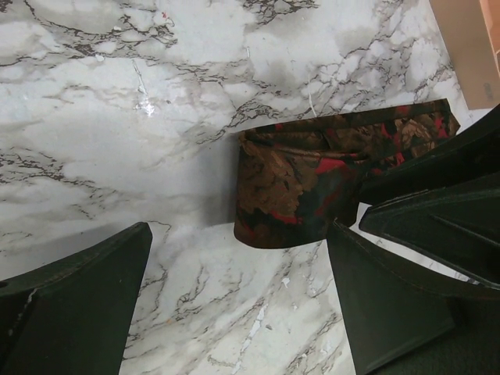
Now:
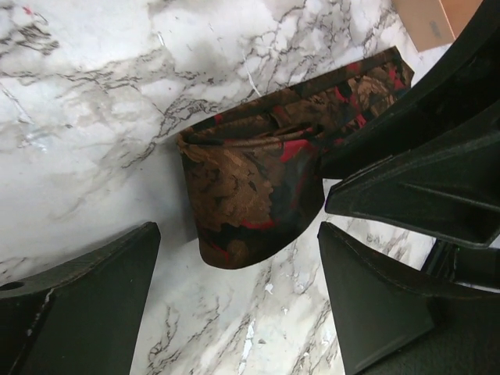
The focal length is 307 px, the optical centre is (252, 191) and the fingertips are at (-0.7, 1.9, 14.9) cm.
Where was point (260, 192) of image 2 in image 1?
[291, 192]
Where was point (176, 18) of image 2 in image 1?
[263, 38]
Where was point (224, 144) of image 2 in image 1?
[273, 147]
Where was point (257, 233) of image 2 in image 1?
[281, 224]
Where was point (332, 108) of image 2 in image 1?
[376, 141]
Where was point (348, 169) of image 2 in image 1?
[385, 195]
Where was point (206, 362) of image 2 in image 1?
[219, 325]
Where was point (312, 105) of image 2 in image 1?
[359, 134]
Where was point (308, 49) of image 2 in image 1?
[364, 85]
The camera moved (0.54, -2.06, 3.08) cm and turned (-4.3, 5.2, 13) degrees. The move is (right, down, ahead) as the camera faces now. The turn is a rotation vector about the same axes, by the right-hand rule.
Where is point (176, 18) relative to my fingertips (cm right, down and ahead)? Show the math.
Match in image 1: (263, 38)
Lens distortion: small
Corrected for the turn = (263, 38) rotated by (4.3, -5.2, -13) degrees = (196, 12)
Disparity in x = 196 − 176 = 20 px
Pixels from centre = 196 − 252 = -56 px
Depth = (focal length × move right − pixels from centre × move ahead) ÷ disparity = (307 × 0.54 − (-56) × 3.08) ÷ 20 = (165.78 − (-172.48)) ÷ 20 = 338.26 ÷ 20 = 16.9 cm
Right of the camera = (x − centre x) × depth ÷ focal length = (176 − 252) × 16.9 ÷ 307 = -4.2 cm
Down from the camera = (y − centre y) × depth ÷ focal length = (18 − 191) × 16.9 ÷ 307 = -9.5 cm
Offset = (right, down, depth) − fingertips = (-4.2, -9.5, 16.9) − (-0.7, 1.9, 14.9) = (-3.5, -11.4, 2.0) cm
Between the fingers? no
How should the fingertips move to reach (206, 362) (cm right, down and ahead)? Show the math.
Match in image 1: (219, 325)
Lens distortion: small
Corrected for the turn = (219, 325) rotated by (4.3, -5.2, -13) degrees = (220, 307)
Disparity in y = 307 − 362 = -55 px
Pixels from centre = 307 − 191 = 116 px
Depth = (focal length × move down − pixels from centre × move ahead) ÷ disparity = (307 × (-2.06) − 116 × 3.08) ÷ (-55) = (-632.42 − 357.28) ÷ (-55) = -989.7 ÷ (-55) = 18.0 cm
Right of the camera = (x − centre x) × depth ÷ focal length = (206 − 252) × 18.0 ÷ 307 = -2.7 cm
Down from the camera = (y − centre y) × depth ÷ focal length = (362 − 191) × 18.0 ÷ 307 = 10.0 cm
Offset = (right, down, depth) − fingertips = (-2.7, 10.0, 18.0) − (-0.7, 1.9, 14.9) = (-2.0, 8.1, 3.1) cm
Between the fingers? no
